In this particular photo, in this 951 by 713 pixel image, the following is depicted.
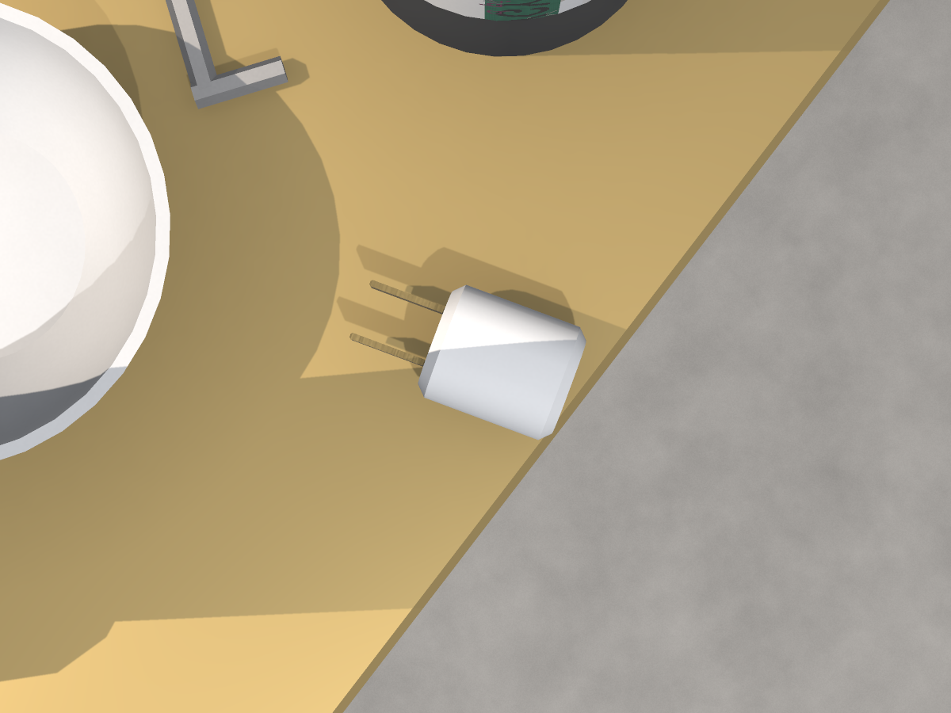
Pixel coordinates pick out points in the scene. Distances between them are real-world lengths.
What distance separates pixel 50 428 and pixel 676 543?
852 millimetres

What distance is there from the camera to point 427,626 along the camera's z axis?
1.235 metres

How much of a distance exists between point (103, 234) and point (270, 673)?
0.108 metres

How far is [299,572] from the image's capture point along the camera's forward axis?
453 millimetres

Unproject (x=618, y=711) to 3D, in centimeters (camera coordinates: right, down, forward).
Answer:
(9.0, 22.3, 123.3)

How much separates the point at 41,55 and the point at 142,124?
31mm

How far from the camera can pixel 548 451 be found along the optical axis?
4.066ft

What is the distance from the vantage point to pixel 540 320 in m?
0.438

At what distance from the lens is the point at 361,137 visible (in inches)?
18.01

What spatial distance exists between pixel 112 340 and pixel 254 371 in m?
0.036

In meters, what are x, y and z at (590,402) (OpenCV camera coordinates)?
(0.073, 0.029, 1.241)

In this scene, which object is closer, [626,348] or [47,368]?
[47,368]

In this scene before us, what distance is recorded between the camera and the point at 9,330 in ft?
1.481

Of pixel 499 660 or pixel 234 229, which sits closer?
pixel 234 229

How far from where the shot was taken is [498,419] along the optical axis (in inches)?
17.30

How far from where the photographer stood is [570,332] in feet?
1.438

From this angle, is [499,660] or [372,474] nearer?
[372,474]

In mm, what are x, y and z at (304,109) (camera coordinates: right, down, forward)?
(-40, -57, 458)

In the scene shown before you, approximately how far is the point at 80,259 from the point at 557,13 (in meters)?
0.124

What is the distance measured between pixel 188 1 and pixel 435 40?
58 mm

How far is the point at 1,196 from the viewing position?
17.83 inches
